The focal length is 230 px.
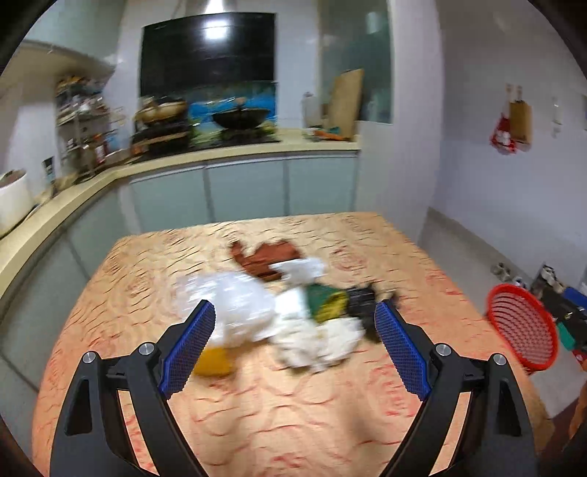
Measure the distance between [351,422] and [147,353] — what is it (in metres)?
0.18

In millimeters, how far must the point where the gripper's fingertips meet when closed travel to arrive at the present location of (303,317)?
116

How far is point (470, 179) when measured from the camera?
5.191 ft

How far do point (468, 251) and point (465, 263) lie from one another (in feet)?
0.76

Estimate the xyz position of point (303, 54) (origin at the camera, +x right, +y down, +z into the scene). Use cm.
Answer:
(6.8, -128.4, 113.5)

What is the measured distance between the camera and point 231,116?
92.5cm

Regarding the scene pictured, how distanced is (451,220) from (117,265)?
99.62 inches

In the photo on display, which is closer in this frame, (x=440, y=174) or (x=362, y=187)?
(x=362, y=187)

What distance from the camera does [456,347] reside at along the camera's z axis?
0.21 meters

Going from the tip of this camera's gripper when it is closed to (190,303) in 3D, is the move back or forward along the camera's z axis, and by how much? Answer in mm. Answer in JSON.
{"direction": "forward", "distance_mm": 38}

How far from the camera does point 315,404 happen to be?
0.17 m

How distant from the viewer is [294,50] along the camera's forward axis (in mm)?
1106

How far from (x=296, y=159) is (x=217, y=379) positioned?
0.96m

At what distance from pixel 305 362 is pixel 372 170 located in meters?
0.99

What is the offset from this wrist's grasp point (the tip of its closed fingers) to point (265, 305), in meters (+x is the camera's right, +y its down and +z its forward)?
(-0.028, 0.026, 0.089)

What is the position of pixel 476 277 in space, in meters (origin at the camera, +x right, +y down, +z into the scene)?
(1.367, 0.251, 1.268)

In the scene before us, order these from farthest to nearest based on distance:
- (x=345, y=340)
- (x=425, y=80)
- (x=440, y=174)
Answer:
(x=440, y=174) → (x=425, y=80) → (x=345, y=340)

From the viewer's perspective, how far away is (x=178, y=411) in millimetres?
153

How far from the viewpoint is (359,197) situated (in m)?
1.13

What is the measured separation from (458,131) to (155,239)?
2.43m

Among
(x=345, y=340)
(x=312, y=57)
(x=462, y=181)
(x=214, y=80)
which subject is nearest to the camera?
(x=345, y=340)

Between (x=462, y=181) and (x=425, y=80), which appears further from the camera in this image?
(x=462, y=181)

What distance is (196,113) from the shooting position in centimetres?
116.3

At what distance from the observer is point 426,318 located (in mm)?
253

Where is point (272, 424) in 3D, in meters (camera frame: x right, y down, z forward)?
(-0.019, 0.161, 0.154)

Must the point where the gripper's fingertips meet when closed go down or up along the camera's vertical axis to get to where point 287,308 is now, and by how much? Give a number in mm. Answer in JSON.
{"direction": "down", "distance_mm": 35}

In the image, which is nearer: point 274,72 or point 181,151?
point 181,151
